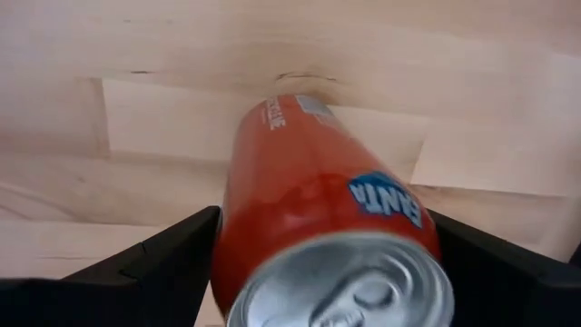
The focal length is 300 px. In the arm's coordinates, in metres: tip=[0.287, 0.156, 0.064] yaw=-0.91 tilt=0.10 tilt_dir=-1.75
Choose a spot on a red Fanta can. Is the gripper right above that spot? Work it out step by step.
Red Fanta can: at (317, 190)
Where the gripper would land: (316, 216)
Error right in the image ≈ -0.005 m
Error up in the image ≈ 0.028 m
Image right, in the arm's axes = (cos(yaw), sin(yaw)) = (cos(-0.91), sin(-0.91)) = (0.614, -0.790)
Image up, in the arm's axes = (-sin(yaw), cos(yaw)) = (0.790, 0.614)
Move = error right × image right + error up × image up = -0.005 × (0.614, -0.790) + 0.028 × (0.790, 0.614) = (0.019, 0.021) m
Target = tip + move = (0.287, 0.156) + (0.019, 0.021) = (0.306, 0.177) m
Length of the move = √(0.019² + 0.021²) = 0.028 m
Lined up (within 0.02 m)? 0.028 ≥ 0.02, so no
